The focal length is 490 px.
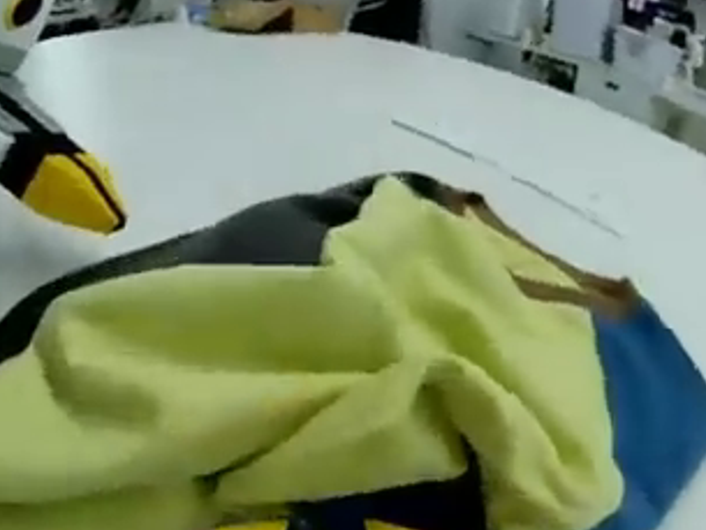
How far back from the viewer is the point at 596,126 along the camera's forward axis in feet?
2.252

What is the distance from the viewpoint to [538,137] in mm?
548

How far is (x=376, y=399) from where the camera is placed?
0.345ft

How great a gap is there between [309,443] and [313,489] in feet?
0.037

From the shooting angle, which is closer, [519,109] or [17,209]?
[17,209]

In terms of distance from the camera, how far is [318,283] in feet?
0.364

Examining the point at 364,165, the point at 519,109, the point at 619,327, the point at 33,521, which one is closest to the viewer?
the point at 33,521

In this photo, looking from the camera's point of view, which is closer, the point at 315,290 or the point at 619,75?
the point at 315,290

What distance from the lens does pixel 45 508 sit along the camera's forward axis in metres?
0.102

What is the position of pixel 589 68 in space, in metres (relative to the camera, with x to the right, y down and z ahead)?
(1.111, -0.921, 1.970)

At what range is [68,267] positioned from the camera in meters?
0.233

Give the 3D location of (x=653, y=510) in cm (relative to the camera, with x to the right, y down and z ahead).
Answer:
(10.7, 8.3, 13.2)

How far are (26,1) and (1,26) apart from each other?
1.9 centimetres

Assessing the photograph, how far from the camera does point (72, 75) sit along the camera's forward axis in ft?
2.289

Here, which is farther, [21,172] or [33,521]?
[21,172]

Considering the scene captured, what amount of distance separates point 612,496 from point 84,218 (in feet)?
0.791

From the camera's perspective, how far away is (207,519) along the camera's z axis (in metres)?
0.116

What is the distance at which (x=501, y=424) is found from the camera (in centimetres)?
11.1

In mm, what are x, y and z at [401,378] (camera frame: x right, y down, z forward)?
(11, 25, 108)

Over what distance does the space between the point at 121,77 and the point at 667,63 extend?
226.3cm

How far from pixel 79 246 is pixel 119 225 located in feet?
0.188

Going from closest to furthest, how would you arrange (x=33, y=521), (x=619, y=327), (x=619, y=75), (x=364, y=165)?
(x=33, y=521) → (x=619, y=327) → (x=364, y=165) → (x=619, y=75)

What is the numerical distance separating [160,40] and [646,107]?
76.62 inches
